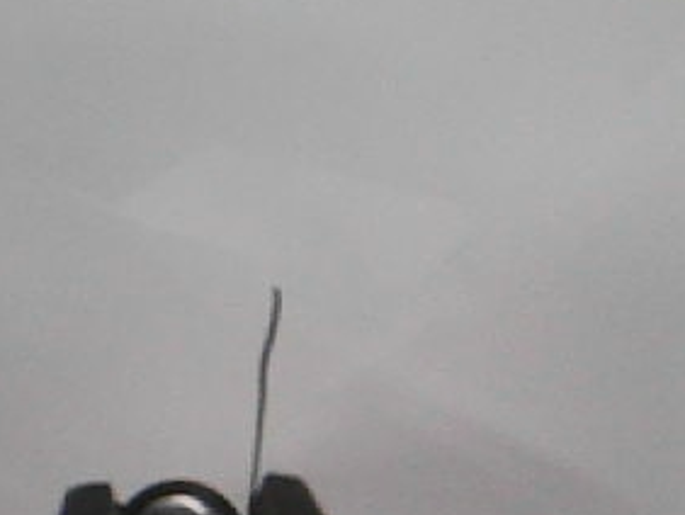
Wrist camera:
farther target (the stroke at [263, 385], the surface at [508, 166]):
The stroke at [263, 385].
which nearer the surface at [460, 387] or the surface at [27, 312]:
The surface at [460, 387].
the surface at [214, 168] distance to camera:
232 mm.
